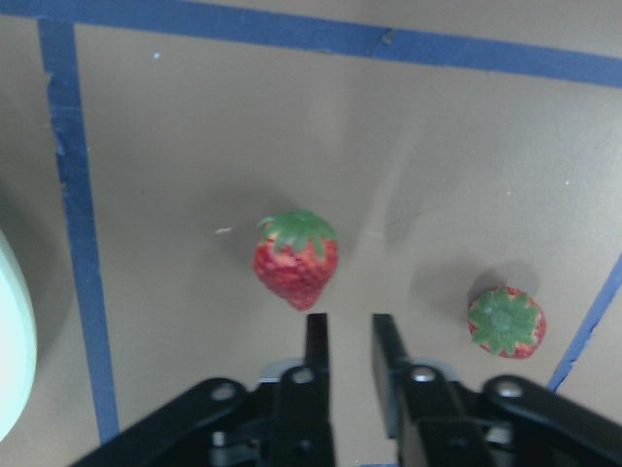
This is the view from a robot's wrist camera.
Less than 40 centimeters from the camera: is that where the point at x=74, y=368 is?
Yes.
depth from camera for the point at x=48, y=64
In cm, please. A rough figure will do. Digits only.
14
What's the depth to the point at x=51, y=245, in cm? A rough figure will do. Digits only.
16
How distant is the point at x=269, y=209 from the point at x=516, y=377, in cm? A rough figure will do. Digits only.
10
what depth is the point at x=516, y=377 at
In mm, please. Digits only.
120
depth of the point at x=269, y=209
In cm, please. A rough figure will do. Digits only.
17
